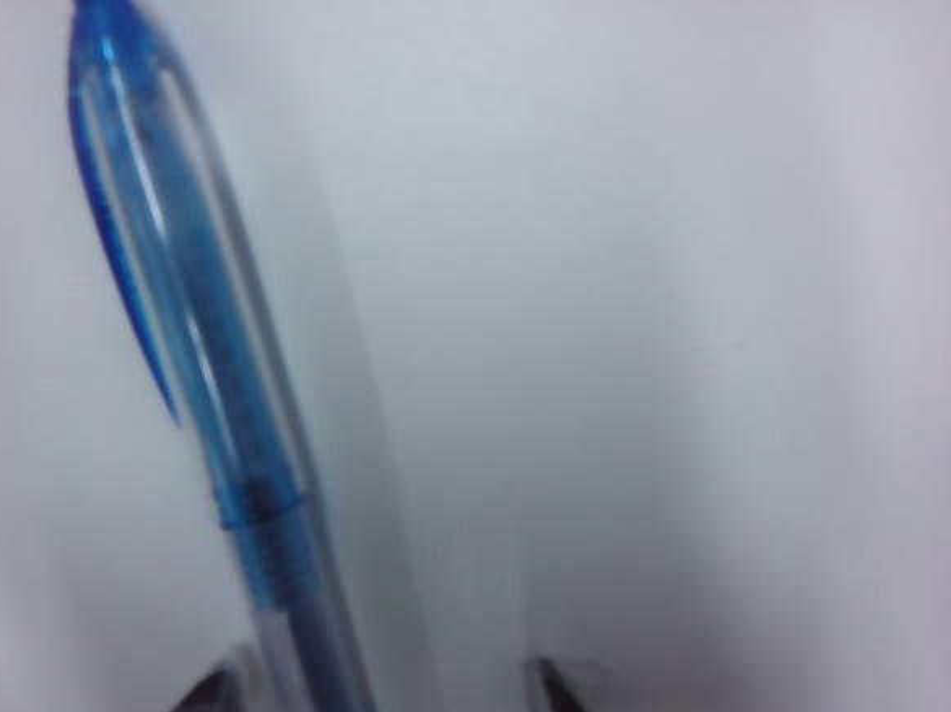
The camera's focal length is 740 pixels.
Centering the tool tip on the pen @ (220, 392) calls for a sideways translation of 19mm left.
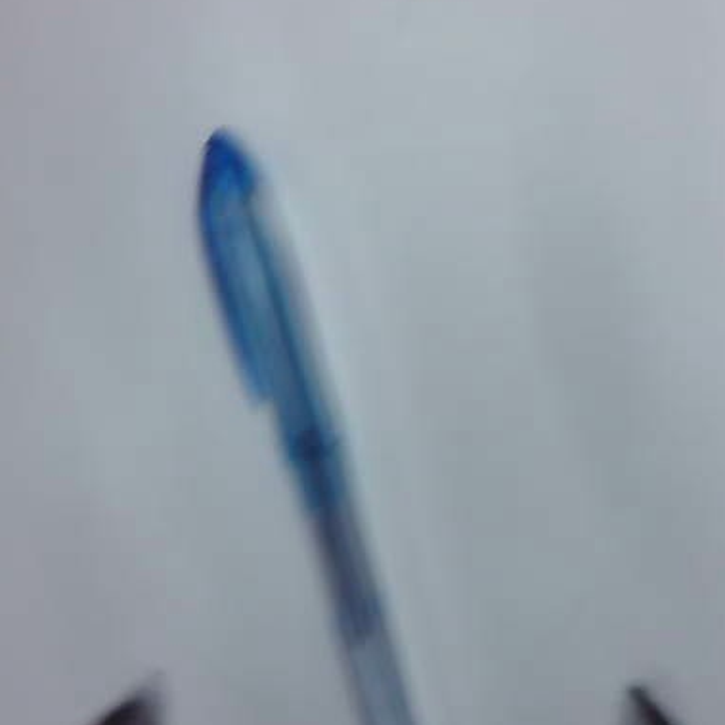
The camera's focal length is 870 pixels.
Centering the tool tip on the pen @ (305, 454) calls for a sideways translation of 24mm left.
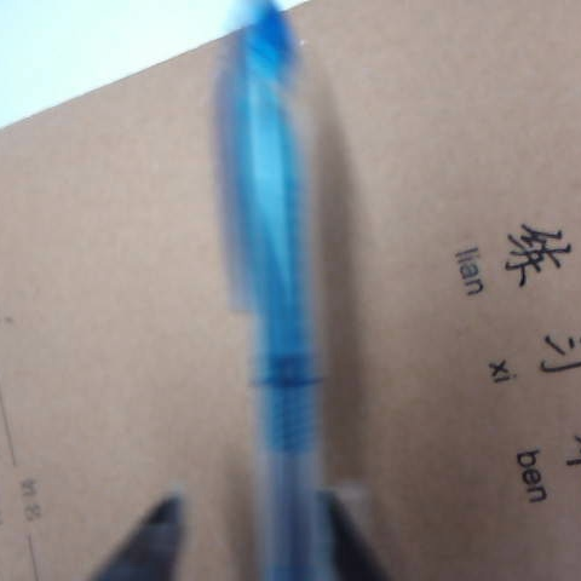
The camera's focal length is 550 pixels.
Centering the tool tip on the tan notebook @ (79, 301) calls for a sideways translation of 47mm left.
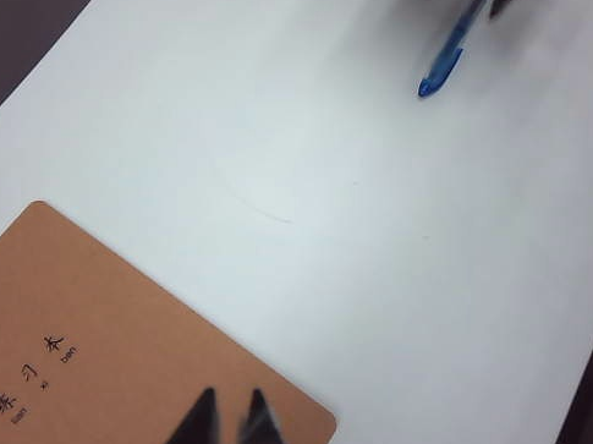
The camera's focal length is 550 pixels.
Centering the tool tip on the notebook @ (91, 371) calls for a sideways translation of 113mm left.
